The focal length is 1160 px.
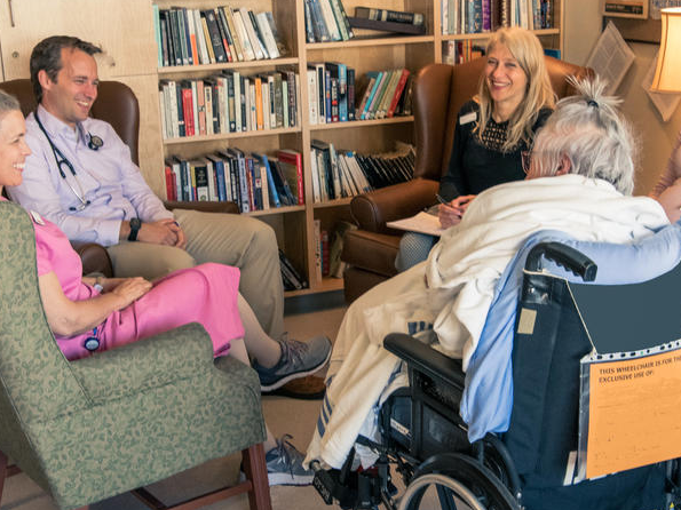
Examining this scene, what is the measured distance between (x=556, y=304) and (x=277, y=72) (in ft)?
9.73

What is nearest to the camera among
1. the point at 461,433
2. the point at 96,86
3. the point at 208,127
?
the point at 461,433

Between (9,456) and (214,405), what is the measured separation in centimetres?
50

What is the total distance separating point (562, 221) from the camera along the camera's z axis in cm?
227

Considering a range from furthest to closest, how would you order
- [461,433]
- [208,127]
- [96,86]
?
[208,127]
[96,86]
[461,433]

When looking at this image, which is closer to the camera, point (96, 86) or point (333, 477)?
point (333, 477)

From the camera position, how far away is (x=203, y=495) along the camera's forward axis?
9.20ft

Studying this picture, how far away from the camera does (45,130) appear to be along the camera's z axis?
382 centimetres

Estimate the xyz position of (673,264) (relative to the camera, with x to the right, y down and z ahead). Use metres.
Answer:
(0.59, 0.02, 2.19)

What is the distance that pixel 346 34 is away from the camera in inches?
192

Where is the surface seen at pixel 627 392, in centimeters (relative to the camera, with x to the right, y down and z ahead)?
(51, 25, 216)

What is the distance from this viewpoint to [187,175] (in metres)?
4.72

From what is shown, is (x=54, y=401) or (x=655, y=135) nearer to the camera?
(x=54, y=401)

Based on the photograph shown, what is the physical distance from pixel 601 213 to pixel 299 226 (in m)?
2.77

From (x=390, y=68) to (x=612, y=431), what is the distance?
328 centimetres

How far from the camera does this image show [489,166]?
4107mm

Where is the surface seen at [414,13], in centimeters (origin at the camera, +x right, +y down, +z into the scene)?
(31, -105, 510)

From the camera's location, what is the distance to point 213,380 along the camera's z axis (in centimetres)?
265

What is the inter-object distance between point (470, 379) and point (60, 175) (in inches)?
82.4

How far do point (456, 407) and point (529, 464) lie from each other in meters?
0.18

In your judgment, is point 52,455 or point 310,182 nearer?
point 52,455

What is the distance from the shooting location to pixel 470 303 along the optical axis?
220cm

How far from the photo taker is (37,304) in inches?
91.2
